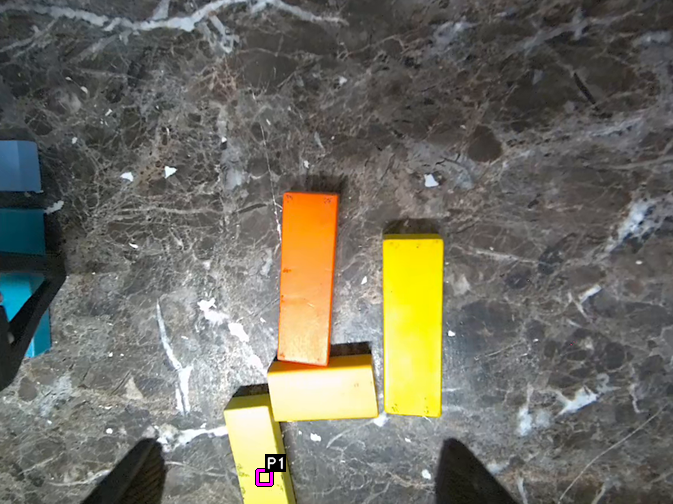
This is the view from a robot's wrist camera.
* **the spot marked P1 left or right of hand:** left
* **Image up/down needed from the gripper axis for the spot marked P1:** down
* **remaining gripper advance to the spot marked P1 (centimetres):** 8
